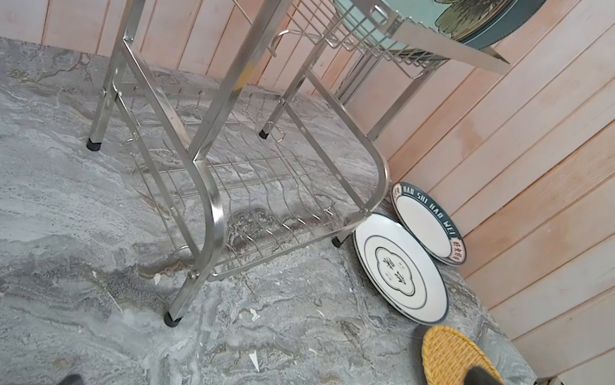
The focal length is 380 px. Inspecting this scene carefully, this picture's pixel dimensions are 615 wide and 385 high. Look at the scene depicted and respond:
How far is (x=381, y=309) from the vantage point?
0.583 m

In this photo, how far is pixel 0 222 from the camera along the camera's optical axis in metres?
0.329

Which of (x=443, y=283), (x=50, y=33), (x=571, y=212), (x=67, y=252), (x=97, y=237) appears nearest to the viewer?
(x=67, y=252)

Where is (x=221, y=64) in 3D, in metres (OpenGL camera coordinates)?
(-0.179, 0.244, -0.746)

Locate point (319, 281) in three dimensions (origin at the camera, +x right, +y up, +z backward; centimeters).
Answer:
(1.5, -11.6, -53.9)

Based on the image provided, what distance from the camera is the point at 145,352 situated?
0.342m

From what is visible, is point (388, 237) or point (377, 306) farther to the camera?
point (388, 237)

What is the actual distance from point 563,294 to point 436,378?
386 mm

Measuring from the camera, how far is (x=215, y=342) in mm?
390

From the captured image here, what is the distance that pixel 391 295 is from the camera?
1.990 ft

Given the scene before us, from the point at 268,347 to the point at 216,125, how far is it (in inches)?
9.87

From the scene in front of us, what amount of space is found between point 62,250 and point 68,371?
10.7cm

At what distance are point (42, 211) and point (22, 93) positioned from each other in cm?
17.0

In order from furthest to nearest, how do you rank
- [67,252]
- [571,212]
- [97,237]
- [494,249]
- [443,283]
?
[494,249] > [571,212] > [443,283] > [97,237] > [67,252]

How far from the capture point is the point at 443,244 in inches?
32.33

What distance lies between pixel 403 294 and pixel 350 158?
12.18 inches

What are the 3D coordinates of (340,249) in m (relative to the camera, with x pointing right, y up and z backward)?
(0.050, -0.085, -0.615)

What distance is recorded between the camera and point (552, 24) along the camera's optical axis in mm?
749

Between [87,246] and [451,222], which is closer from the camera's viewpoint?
[87,246]

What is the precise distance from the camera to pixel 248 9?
69.0cm

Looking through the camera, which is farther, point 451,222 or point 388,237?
point 451,222

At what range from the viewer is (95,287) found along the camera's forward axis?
1.141ft

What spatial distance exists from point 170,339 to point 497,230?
2.318ft
